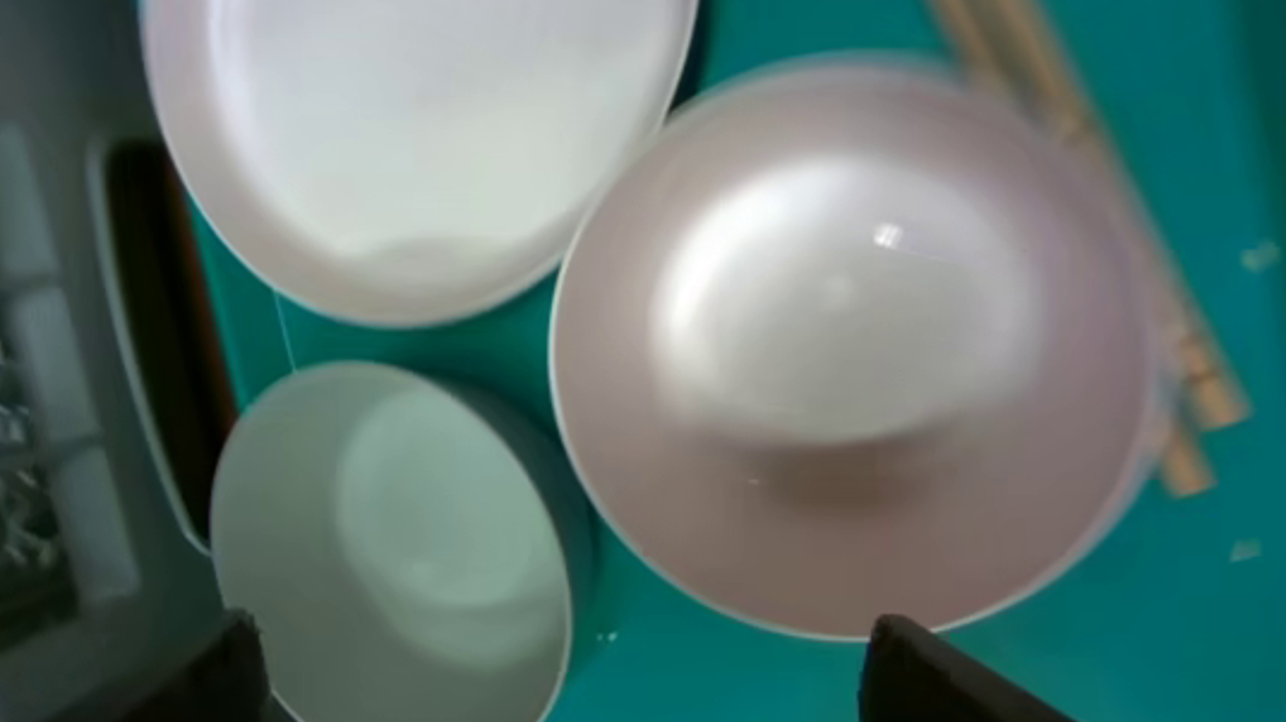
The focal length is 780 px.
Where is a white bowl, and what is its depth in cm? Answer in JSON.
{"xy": [399, 516], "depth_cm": 26.3}
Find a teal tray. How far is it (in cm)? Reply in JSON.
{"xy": [1172, 646], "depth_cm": 18.4}
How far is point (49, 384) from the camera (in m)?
0.242
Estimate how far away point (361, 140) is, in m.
0.249
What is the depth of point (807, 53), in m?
0.197
